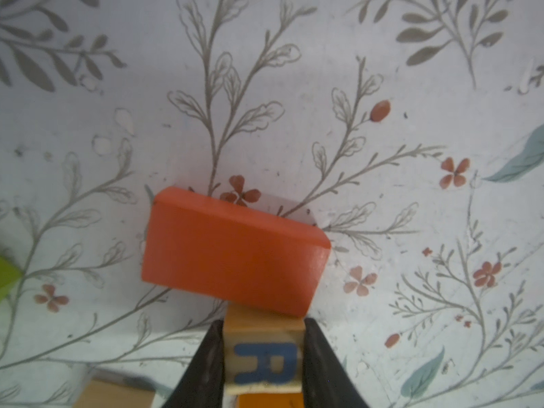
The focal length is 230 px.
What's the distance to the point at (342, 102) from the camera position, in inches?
Roughly 3.2 inches.
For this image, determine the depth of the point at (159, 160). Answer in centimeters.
Roughly 8.1 centimeters.
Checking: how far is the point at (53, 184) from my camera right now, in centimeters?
Roughly 8.0 centimeters.
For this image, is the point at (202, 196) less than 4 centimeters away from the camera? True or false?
False.
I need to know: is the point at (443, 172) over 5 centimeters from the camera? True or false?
True.
